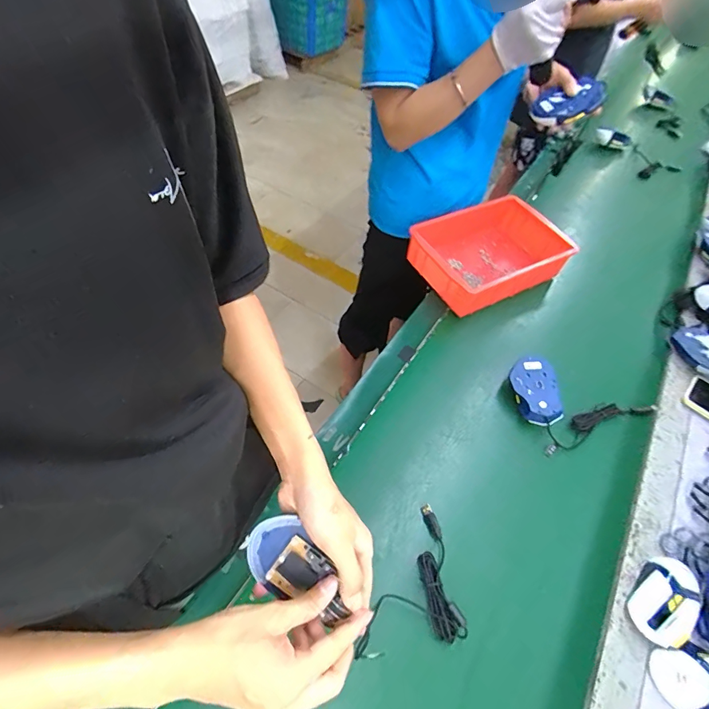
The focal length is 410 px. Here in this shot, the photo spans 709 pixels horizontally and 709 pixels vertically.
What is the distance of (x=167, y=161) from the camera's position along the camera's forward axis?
23.9cm

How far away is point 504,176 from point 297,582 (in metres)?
1.560

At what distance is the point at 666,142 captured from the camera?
1337mm

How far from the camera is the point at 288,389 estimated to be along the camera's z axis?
1.301ft

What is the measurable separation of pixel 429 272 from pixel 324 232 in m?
1.631

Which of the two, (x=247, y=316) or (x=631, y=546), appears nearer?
(x=247, y=316)

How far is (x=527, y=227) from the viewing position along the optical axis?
35.14 inches

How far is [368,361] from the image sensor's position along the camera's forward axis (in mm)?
1259

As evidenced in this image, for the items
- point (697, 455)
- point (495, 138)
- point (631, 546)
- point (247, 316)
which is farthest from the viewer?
point (495, 138)

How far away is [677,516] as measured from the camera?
59.8 cm

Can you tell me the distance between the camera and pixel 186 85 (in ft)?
0.782

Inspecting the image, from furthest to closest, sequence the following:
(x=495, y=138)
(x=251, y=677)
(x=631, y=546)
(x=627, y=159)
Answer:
(x=627, y=159) → (x=495, y=138) → (x=631, y=546) → (x=251, y=677)

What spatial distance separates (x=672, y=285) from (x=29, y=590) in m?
1.214

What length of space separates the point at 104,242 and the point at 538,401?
630 millimetres

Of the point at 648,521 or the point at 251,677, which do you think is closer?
the point at 251,677

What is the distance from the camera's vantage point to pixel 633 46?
64.36 inches

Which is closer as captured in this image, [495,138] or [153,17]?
[153,17]

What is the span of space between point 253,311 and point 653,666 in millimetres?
623

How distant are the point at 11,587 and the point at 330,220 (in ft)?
7.392

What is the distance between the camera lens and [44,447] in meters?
0.198

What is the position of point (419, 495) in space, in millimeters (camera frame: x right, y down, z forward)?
(94, 205, 597)

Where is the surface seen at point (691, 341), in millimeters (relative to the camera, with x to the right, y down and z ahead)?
(625, -24, 759)

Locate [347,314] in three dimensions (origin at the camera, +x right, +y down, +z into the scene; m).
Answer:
(-0.019, -0.114, 1.174)
